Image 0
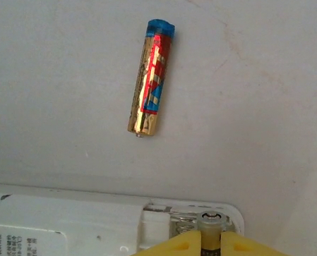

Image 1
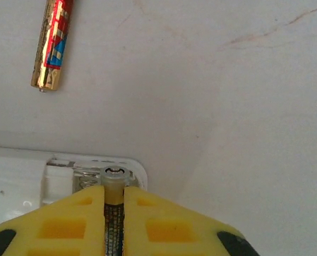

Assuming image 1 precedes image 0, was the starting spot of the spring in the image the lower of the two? no
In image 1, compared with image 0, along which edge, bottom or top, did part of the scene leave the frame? top
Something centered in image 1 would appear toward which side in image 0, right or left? right
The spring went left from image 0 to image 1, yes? yes
